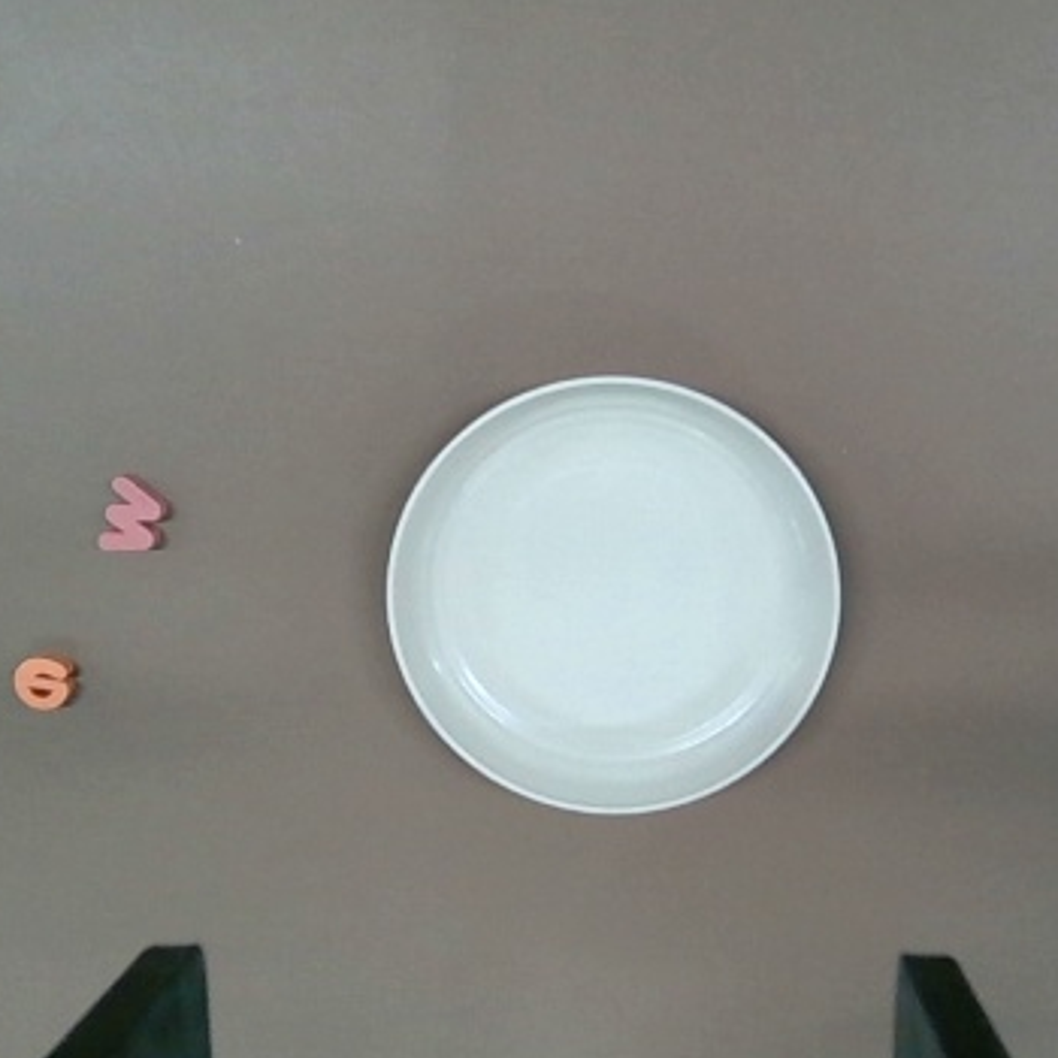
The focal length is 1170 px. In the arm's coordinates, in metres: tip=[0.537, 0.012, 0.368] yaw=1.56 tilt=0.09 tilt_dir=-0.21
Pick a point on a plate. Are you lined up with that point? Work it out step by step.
Plate: at (615, 566)
Where the gripper would land: (621, 518)
Offset right in the picture ≈ -0.003 m
Offset up in the picture ≈ -0.022 m
Picture right, in the arm's axes = (cos(yaw), sin(yaw)) = (cos(1.56), sin(1.56)) = (0.011, 1.000)
Picture up, in the arm's axes = (-sin(yaw), cos(yaw)) = (-1.000, 0.011)
Move = offset right * picture right + offset up * picture up = -0.003 * (0.011, 1.000) + (-0.022) * (-1.000, 0.011) = (0.022, -0.003) m
Target = tip + move = (0.537, 0.012) + (0.022, -0.003) = (0.559, 0.009) m
Distance to move = sqrt(0.022^2 + (-0.003)^2) = 0.022 m
Lined up (within 0.02 m)? 0.022 >= 0.02, so no
